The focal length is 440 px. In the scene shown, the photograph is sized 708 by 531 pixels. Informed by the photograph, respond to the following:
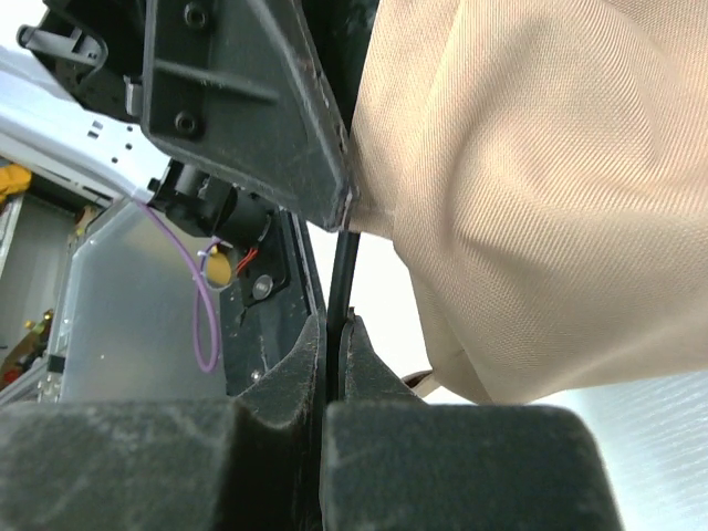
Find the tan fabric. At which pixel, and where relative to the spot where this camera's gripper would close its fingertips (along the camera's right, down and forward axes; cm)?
[531, 188], offset (4.7, -3.8, -4.8)

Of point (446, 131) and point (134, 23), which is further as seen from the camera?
point (134, 23)

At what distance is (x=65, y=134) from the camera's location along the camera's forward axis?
37.2 centimetres

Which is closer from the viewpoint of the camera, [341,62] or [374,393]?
[374,393]

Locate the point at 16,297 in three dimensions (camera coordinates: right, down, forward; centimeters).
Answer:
(-185.6, 15.8, 233.4)

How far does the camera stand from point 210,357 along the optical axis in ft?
1.69

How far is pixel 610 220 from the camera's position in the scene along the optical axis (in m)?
0.10

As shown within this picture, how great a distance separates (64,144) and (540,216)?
1.364 feet

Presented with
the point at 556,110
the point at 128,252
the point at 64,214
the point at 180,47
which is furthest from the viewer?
the point at 64,214

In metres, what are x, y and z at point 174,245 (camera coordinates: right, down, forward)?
(-0.283, -0.035, 0.669)

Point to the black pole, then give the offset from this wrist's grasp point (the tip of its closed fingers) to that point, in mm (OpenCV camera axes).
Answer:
(344, 278), offset (3, -17, -29)

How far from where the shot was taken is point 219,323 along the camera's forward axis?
0.53 m

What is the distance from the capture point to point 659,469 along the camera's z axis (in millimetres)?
247

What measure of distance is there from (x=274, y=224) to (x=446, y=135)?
1.454 feet

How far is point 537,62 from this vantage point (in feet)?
0.33

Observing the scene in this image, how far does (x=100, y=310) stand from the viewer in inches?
29.02

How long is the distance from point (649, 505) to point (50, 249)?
3.05 metres

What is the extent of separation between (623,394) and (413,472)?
0.974ft

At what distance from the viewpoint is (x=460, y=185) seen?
10.5cm
